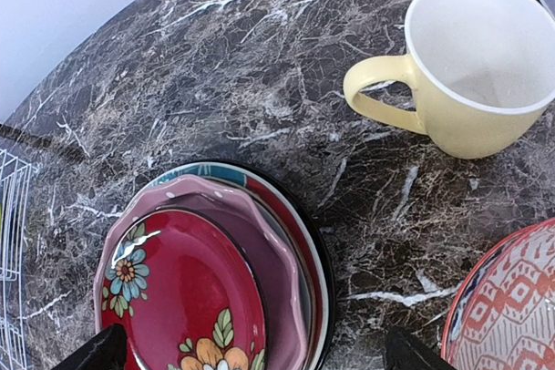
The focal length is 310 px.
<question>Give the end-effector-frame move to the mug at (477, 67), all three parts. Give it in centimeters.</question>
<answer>Right 15.1 centimetres, up 9.1 centimetres, forward 12.2 centimetres</answer>
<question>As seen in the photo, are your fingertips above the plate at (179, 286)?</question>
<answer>No</answer>
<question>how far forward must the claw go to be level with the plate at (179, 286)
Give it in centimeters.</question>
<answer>Roughly 9.4 centimetres</answer>
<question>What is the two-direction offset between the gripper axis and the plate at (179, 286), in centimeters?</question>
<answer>Left 5.3 centimetres, down 6.3 centimetres</answer>
